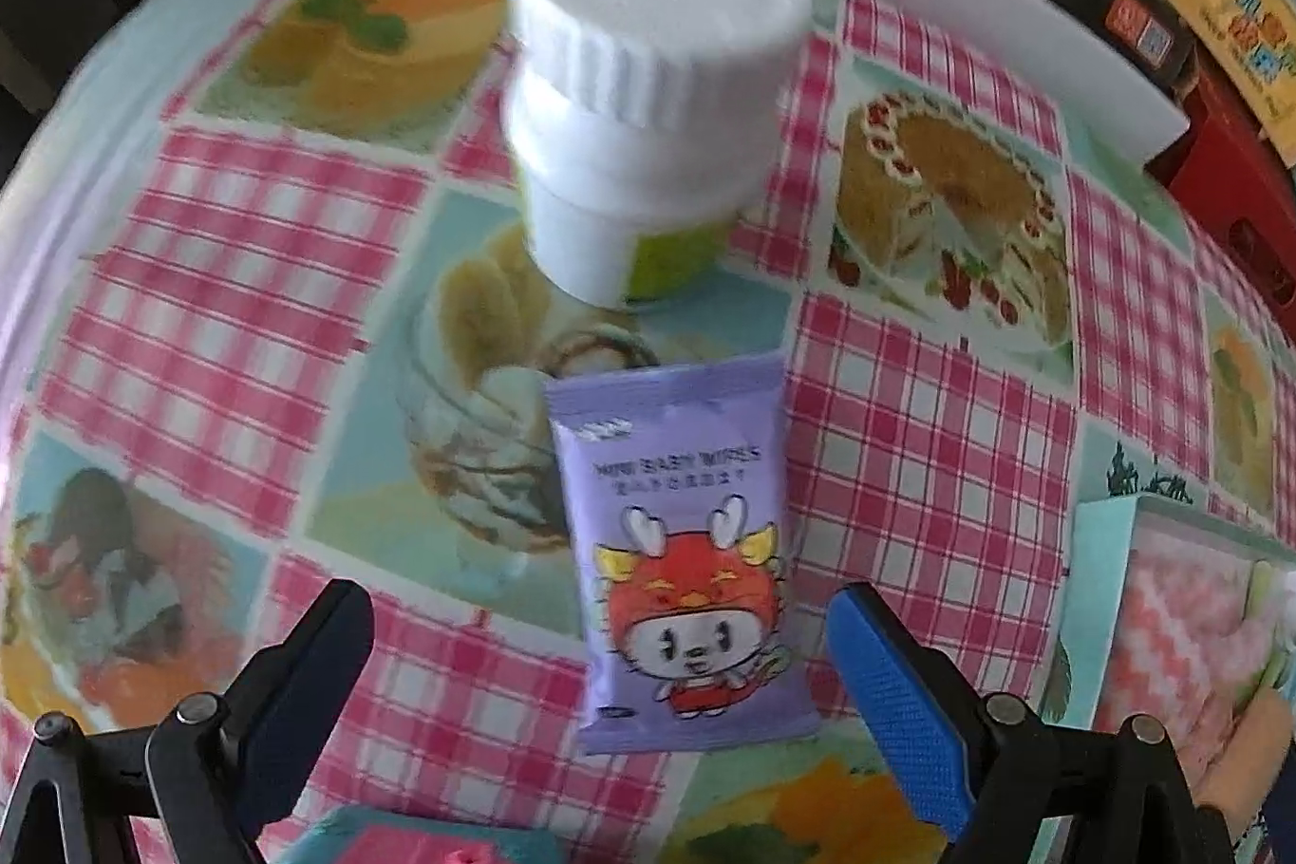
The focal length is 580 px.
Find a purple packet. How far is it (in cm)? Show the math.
Pixel: (674, 474)
Edges: (577, 567), (785, 546)
Apparent size = √((785 - 577)² + (567 - 546)²) = 209 px
Real size ≈ 5.0 cm
Depth = focal length · real size / apparent size = 580 · 5.0 / 209 = 13.9 cm
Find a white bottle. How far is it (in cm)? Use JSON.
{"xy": [658, 19], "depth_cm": 6.8}
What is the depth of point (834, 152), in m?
0.177
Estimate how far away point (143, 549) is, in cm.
13.7
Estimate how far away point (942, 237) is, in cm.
17.3
